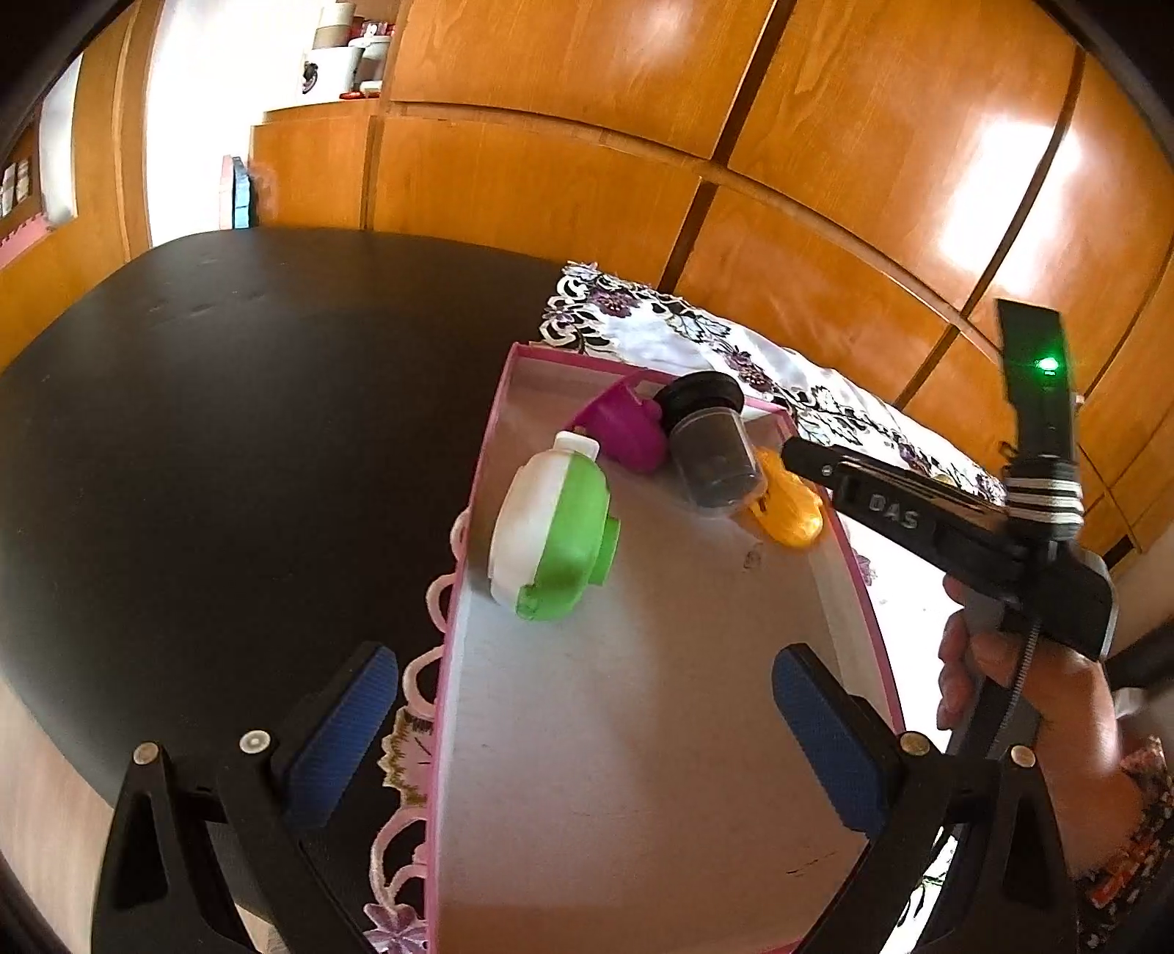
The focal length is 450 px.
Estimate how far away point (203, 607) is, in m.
0.139
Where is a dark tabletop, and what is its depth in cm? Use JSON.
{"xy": [221, 440], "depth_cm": 19.3}
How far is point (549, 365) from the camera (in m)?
0.260
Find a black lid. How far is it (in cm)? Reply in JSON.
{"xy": [701, 392], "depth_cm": 22.7}
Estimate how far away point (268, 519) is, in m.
0.174
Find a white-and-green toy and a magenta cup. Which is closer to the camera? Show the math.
White-and-green toy: pixel (551, 536), depth ≈ 14.3 cm
Magenta cup: pixel (624, 433), depth ≈ 22.8 cm
Comparison: 14.3 < 22.8
Answer: white-and-green toy
